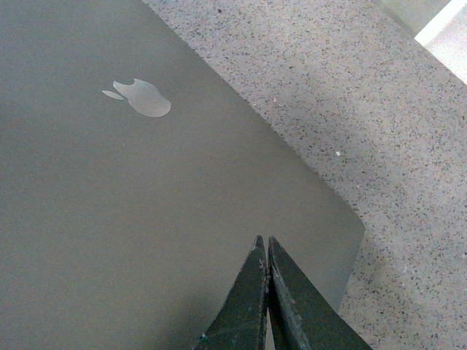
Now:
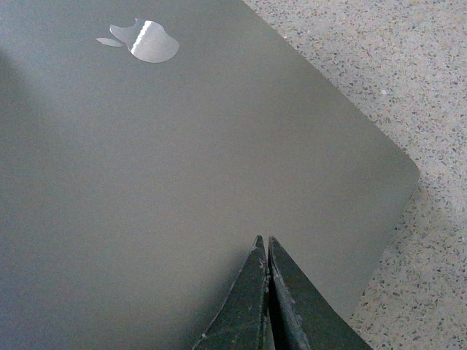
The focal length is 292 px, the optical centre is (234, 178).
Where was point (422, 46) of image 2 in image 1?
[371, 113]
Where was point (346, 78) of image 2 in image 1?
[306, 141]
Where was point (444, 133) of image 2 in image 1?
[388, 190]
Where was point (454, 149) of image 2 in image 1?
[396, 204]
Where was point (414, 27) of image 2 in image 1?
[364, 96]
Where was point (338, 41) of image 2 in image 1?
[300, 108]
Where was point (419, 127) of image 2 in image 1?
[367, 184]
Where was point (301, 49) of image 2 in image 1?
[268, 115]
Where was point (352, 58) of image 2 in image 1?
[311, 123]
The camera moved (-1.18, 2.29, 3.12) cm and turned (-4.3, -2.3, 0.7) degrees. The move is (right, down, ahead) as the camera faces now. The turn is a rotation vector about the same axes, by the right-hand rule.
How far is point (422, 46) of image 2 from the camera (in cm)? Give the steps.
In image 1: (371, 113)
Lens distortion: small
Corrected for the turn = (371, 113) rotated by (4.3, 2.3, -0.7) degrees = (388, 86)
Parallax in y = 86 - 46 = 40 px
Pixels from centre = 86 - 178 = -92 px
Depth = (focal length * move down - pixels from centre * move ahead) / parallax = (292 * 2.29 - (-92) * 3.12) / 40 = (668.68 - (-287.04)) / 40 = 955.72 / 40 = 23.9 cm
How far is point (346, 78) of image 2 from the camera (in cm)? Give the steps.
In image 1: (306, 141)
Lens distortion: small
Corrected for the turn = (306, 141) rotated by (4.3, 2.3, -0.7) degrees = (319, 117)
Parallax in y = 117 - 78 = 39 px
Pixels from centre = 117 - 178 = -61 px
Depth = (focal length * move down - pixels from centre * move ahead) / parallax = (292 * 2.29 - (-61) * 3.12) / 39 = (668.68 - (-190.32)) / 39 = 859 / 39 = 22.0 cm
